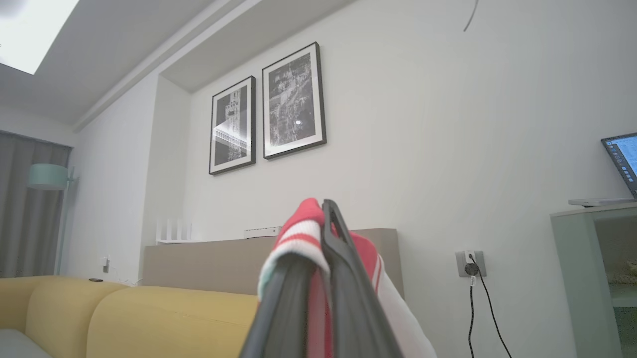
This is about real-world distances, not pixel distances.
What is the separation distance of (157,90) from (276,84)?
37.52 inches

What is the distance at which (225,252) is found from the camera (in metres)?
1.108

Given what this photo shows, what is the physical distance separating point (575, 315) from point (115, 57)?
304.0cm

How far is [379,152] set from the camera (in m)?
1.138

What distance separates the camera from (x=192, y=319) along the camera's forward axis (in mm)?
730

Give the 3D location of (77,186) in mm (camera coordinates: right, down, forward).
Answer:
(-2307, -28, 2230)

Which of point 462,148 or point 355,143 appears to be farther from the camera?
point 355,143

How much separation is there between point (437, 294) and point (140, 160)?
1.947m

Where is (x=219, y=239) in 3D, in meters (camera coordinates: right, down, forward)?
(-0.625, 0.319, 1.534)

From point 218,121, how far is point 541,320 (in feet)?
6.358

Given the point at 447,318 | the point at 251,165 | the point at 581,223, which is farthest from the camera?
the point at 251,165

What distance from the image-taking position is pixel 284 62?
1.489 metres

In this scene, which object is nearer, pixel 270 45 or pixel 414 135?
pixel 414 135

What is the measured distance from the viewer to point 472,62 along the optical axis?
1004mm

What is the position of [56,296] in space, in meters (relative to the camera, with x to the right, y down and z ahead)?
(-1.470, 0.601, 1.277)

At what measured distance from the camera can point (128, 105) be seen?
1.952 metres

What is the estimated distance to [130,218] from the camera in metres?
1.583

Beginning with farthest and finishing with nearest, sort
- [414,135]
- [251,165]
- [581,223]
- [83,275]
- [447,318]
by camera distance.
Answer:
[83,275] > [251,165] > [414,135] > [447,318] > [581,223]

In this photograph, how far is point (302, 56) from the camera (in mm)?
1423

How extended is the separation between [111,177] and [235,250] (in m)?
1.513

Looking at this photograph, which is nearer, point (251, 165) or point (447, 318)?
point (447, 318)

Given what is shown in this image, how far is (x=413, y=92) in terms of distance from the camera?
3.623ft

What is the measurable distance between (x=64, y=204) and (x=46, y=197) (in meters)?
0.301
